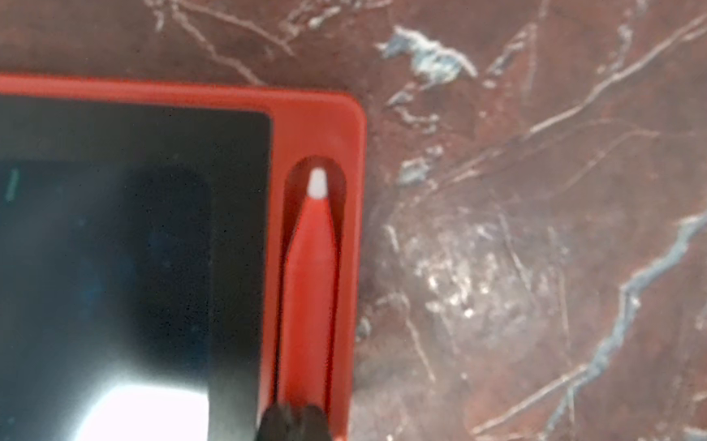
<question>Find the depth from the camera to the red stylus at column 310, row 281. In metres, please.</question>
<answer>0.092</answer>
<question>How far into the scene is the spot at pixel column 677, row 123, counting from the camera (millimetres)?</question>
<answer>101</answer>
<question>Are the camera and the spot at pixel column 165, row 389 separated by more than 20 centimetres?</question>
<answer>no</answer>
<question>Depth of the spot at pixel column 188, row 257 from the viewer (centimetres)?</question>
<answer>9.0</answer>
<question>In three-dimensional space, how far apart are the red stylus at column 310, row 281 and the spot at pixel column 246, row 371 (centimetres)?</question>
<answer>2.0</answer>
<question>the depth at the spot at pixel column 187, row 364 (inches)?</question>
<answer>3.8</answer>
